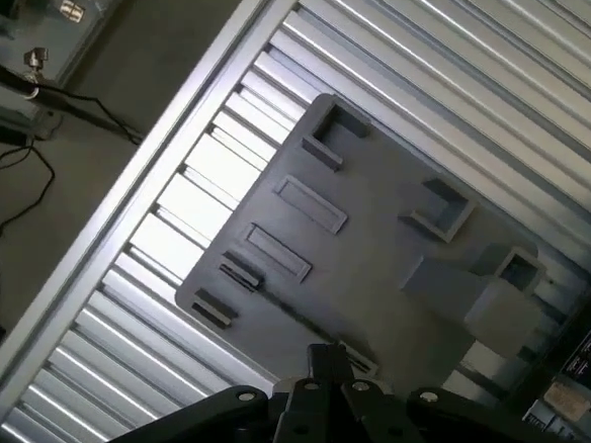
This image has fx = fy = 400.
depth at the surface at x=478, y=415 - 9.1 centimeters
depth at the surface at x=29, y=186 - 121.6 centimeters
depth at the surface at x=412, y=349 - 31.4 centimeters
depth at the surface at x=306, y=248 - 31.3 centimeters
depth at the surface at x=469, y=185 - 32.1 centimeters
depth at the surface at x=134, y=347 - 32.5 centimeters
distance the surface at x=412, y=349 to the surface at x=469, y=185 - 14.0 centimeters
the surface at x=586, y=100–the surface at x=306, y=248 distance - 25.6 centimeters
